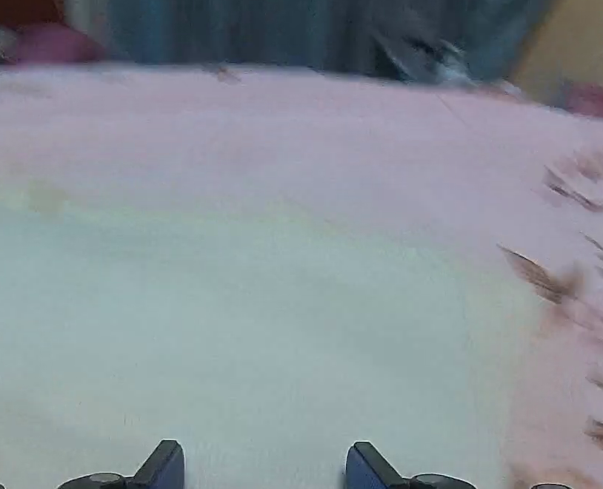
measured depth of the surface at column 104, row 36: 156 cm.
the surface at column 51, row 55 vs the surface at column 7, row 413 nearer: The surface at column 7, row 413.
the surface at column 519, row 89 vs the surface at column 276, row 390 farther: The surface at column 519, row 89.
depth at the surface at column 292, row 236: 28 cm.
